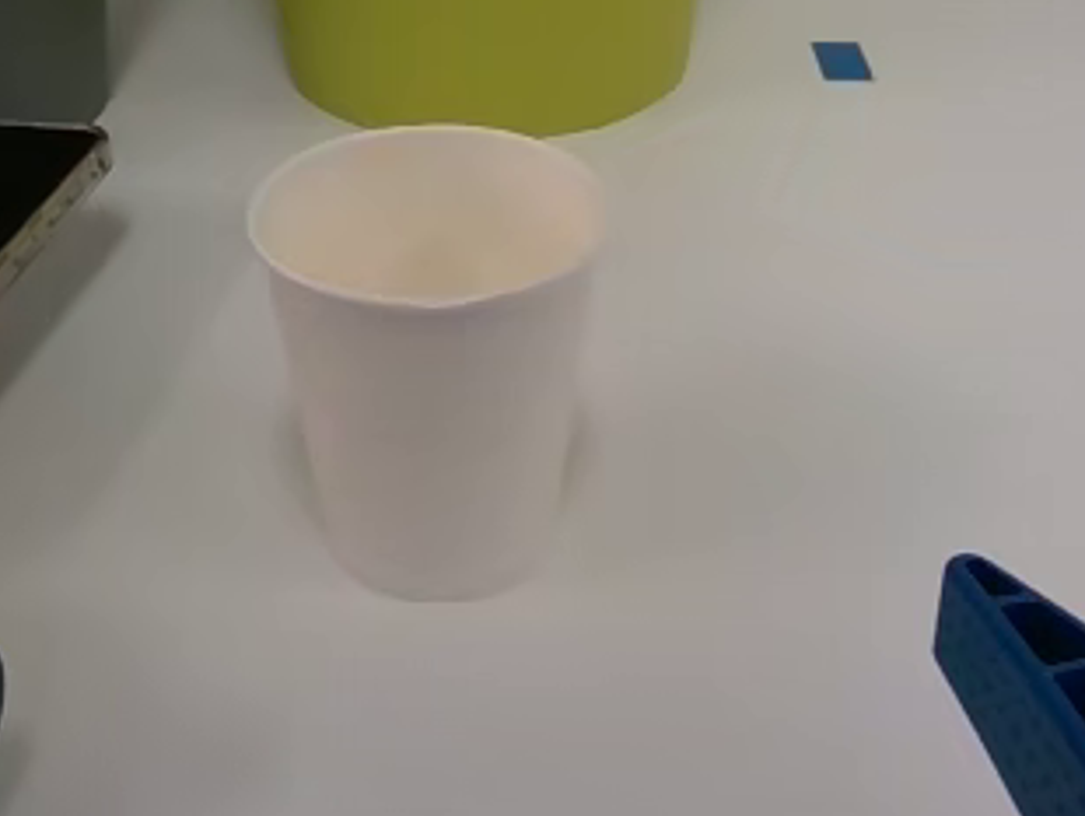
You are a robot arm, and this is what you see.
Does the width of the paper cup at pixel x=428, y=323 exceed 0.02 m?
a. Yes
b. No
a.

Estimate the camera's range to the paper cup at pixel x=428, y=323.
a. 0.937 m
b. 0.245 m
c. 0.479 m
b.

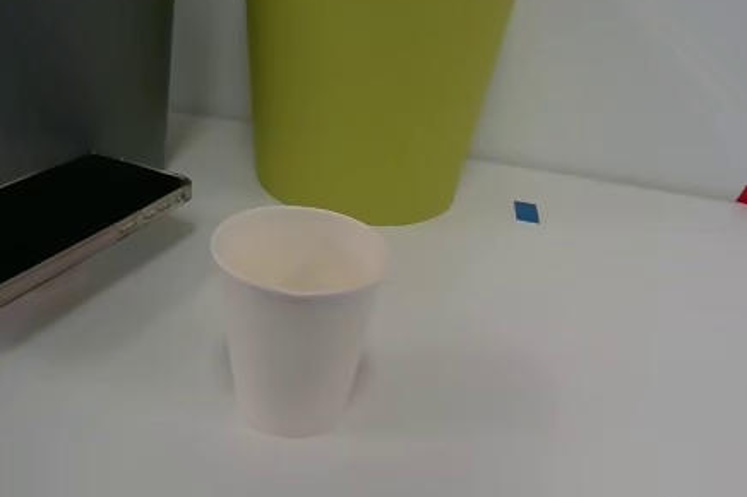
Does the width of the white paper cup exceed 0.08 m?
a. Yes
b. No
b.

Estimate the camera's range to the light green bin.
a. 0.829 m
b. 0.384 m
b.

